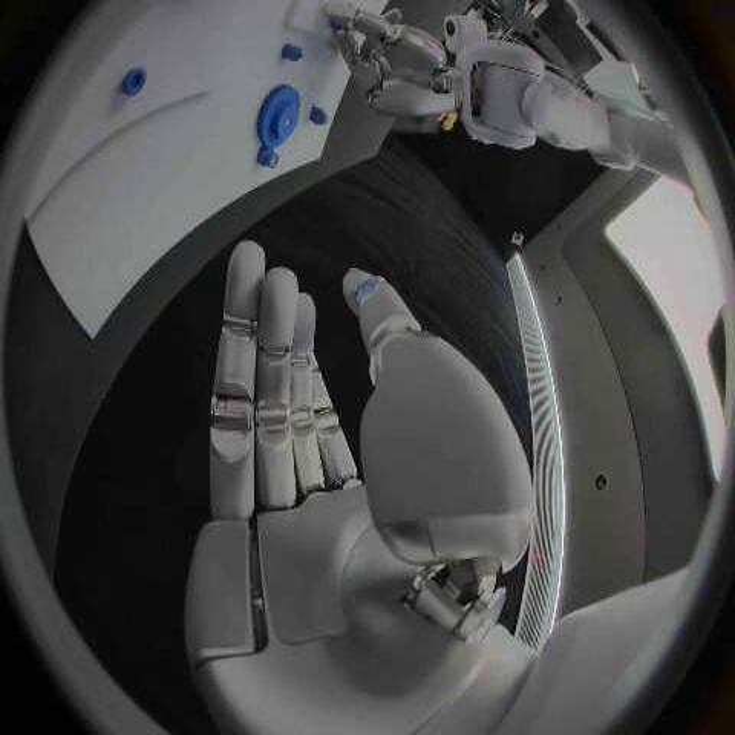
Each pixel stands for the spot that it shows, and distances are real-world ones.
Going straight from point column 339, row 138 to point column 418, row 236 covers 112 centimetres.
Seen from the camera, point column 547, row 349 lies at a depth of 144 centimetres.
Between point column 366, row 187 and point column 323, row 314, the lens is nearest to point column 323, row 314.
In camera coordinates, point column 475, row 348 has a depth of 121 centimetres.
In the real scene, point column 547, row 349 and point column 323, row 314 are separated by 197 centimetres, point to point.
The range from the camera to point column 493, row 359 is 131 centimetres.
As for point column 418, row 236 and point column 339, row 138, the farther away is point column 418, row 236.
